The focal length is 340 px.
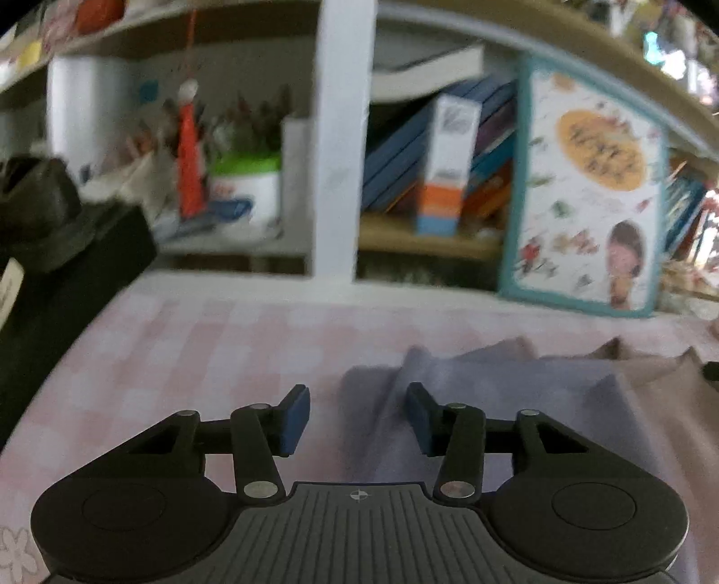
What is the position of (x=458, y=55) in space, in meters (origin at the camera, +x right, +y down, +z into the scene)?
(0.095, -0.246, 0.246)

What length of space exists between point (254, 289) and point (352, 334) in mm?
109

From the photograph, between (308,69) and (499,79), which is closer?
(499,79)

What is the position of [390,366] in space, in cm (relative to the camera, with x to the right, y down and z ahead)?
(2.0, 3.9, 22.6)

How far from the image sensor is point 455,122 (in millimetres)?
273

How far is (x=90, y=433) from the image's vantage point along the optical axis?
0.145m

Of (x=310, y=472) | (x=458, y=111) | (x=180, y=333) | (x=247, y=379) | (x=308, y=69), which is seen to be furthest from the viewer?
(x=308, y=69)

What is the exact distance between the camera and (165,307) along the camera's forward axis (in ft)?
0.856

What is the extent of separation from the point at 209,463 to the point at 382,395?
10.9 centimetres

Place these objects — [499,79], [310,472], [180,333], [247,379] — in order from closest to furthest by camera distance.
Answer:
1. [310,472]
2. [247,379]
3. [180,333]
4. [499,79]

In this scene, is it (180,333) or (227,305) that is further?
(227,305)

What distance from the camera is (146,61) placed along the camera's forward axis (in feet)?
1.306

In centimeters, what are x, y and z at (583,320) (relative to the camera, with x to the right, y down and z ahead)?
(24.3, 1.1, 30.7)

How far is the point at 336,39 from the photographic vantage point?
0.672 feet

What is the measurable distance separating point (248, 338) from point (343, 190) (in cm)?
14.9

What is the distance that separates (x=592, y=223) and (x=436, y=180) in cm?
18.6

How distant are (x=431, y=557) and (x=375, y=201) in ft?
1.212

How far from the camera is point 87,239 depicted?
0.225m

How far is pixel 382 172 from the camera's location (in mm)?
354

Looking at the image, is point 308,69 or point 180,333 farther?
point 308,69

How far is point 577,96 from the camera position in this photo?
26.5 cm

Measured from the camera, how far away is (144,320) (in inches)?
9.50

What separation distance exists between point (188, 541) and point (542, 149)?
0.388 m
